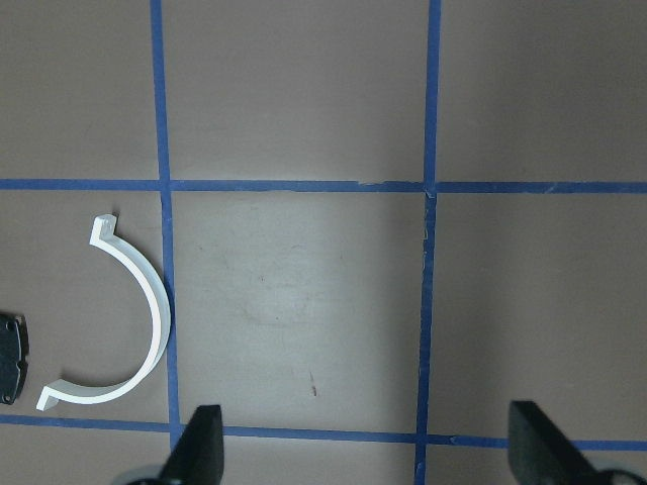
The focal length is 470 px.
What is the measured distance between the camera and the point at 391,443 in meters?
0.45

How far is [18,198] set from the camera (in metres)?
0.44

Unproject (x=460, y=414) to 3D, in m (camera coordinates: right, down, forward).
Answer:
(0.126, 0.161, 0.441)

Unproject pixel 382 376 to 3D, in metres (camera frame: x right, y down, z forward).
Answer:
(0.053, 0.124, 0.441)

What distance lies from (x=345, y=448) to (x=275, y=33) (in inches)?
15.23

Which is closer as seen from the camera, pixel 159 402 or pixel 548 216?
pixel 548 216

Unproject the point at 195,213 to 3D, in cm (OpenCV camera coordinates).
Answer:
(-12.0, -2.8, 43.0)

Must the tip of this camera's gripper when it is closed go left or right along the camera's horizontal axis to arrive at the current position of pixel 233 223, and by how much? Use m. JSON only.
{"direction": "left", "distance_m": 0.098}

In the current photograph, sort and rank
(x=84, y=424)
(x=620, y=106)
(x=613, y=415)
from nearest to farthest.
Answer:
(x=620, y=106)
(x=613, y=415)
(x=84, y=424)

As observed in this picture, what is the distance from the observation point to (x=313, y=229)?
0.42 meters

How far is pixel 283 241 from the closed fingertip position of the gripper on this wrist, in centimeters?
28.0

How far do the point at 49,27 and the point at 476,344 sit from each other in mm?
479

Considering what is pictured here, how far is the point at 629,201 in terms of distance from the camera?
403 millimetres

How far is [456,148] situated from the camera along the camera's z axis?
40.6 cm

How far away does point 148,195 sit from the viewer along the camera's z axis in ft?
1.42

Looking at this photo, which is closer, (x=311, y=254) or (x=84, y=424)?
(x=311, y=254)

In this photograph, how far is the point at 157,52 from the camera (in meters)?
0.41

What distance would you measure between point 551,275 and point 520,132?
0.13 m

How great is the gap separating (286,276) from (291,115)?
14.4 cm

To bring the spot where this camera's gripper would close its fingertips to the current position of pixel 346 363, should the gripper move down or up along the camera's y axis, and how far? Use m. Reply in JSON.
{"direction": "down", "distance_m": 0.054}

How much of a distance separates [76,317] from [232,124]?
24.1 centimetres

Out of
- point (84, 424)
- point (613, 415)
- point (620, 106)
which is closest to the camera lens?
point (620, 106)

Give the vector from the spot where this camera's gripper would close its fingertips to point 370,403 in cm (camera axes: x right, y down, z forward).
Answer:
(3.0, 9.4, 28.5)

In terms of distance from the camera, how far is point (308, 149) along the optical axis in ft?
1.36

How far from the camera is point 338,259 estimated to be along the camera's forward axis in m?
0.43

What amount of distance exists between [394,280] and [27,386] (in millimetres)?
380
